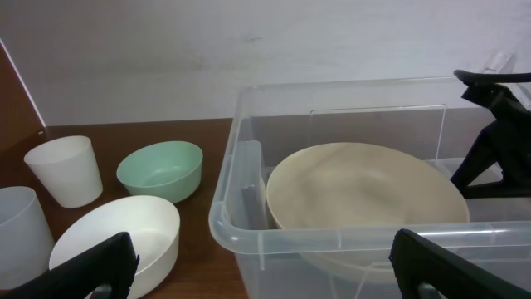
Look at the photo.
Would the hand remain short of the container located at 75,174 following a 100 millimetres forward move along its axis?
Yes
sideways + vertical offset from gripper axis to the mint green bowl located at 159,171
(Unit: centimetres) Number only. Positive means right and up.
[-17.2, -14.8]
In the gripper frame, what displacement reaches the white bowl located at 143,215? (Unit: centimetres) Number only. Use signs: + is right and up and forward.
[-14.5, -13.5, 17.8]
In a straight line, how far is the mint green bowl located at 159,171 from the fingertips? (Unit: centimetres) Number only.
37.7
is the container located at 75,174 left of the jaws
Yes
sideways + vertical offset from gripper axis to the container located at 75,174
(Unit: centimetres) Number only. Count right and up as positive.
[-25.3, -11.2]
